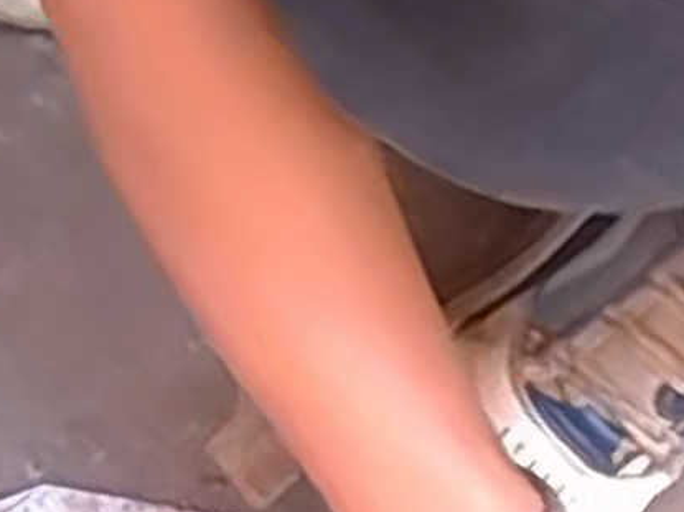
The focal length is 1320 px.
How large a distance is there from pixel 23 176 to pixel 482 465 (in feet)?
0.896

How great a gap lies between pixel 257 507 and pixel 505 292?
0.441ft

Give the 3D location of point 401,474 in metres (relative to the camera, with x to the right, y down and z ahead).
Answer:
(0.016, 0.064, 0.408)

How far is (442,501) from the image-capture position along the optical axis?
41.3 cm

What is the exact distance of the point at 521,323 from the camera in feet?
1.698

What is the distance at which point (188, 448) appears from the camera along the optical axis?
567 mm

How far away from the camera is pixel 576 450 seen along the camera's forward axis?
518 mm

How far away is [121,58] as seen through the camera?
1.145ft

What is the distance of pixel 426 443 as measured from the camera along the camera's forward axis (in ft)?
1.348

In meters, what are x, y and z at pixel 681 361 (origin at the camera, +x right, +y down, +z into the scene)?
(0.116, 0.036, 0.499)

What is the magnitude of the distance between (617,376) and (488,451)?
95mm

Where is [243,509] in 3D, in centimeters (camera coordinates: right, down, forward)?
(-4.2, 10.5, 56.1)

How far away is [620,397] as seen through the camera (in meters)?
0.503

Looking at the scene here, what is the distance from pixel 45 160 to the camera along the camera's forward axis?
59.8cm

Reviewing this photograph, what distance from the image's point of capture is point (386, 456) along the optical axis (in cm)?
40.6
